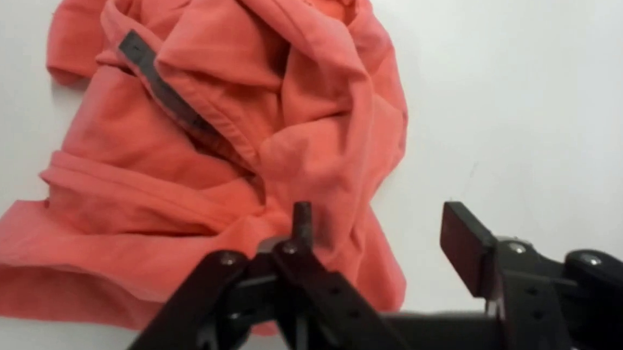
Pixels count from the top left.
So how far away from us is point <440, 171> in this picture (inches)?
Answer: Roughly 11.6 in
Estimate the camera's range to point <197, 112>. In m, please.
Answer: Roughly 0.171 m
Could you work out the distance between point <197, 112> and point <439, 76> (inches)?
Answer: Roughly 7.5 in
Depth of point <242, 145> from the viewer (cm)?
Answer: Roughly 18.0 cm
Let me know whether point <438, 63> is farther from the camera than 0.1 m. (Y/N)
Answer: Y
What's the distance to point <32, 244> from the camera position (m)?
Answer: Roughly 0.165 m
